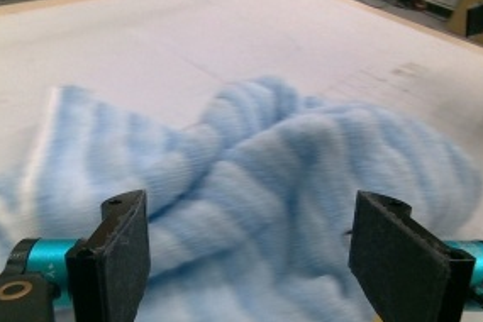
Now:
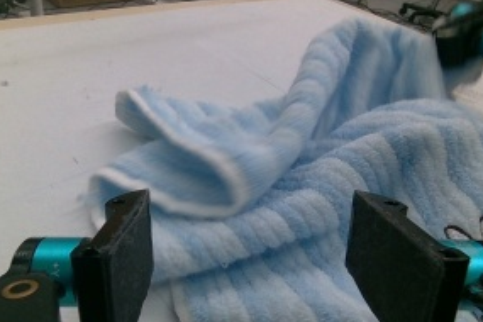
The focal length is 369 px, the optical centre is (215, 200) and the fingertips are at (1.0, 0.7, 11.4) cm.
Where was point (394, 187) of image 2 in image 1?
[297, 188]
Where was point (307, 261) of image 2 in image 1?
[220, 277]
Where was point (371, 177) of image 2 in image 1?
[270, 179]
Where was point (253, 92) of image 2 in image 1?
[186, 81]
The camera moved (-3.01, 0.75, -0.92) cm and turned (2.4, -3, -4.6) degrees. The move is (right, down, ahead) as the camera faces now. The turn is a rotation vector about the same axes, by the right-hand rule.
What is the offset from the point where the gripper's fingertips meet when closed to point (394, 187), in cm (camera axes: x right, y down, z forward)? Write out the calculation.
Match in image 1: (297, 188)
Lens distortion: small
Corrected for the turn = (297, 188) rotated by (-2.4, 3, 4.6) degrees = (318, 211)
Disparity in x = 318 - 394 = -76 px
Pixels from centre = 318 - 215 = 103 px
Depth = (focal length * move right - pixels from centre * move ahead) / disparity = (369 * (-3.01) - 103 * (-0.92)) / (-76) = (-1110.69 - (-94.76)) / (-76) = -1015.93 / (-76) = 13.4 cm
Right of the camera = (x - centre x) * depth / focal length = (394 - 215) * 13.4 / 369 = 6.5 cm
Down from the camera = (y - centre y) * depth / focal length = (187 - 200) * 13.4 / 369 = -0.5 cm
Offset = (right, down, depth) - fingertips = (6.5, -0.5, 13.4) - (1.0, 0.7, 11.4) = (5.5, -1.2, 2.0) cm
Between the fingers? no
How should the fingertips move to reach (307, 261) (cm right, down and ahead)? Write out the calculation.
Match in image 1: (220, 277)
Lens distortion: small
Corrected for the turn = (220, 277) rotated by (-2.4, 3, 4.6) degrees = (233, 294)
Disparity in x = 233 - 307 = -74 px
Pixels from centre = 233 - 215 = 18 px
Depth = (focal length * move right - pixels from centre * move ahead) / disparity = (369 * (-3.01) - 18 * (-0.92)) / (-74) = (-1110.69 - (-16.56)) / (-74) = -1094.13 / (-74) = 14.8 cm
Right of the camera = (x - centre x) * depth / focal length = (307 - 215) * 14.8 / 369 = 3.7 cm
Down from the camera = (y - centre y) * depth / focal length = (261 - 200) * 14.8 / 369 = 2.4 cm
Offset = (right, down, depth) - fingertips = (3.7, 2.4, 14.8) - (1.0, 0.7, 11.4) = (2.7, 1.7, 3.4) cm
Between the fingers? no
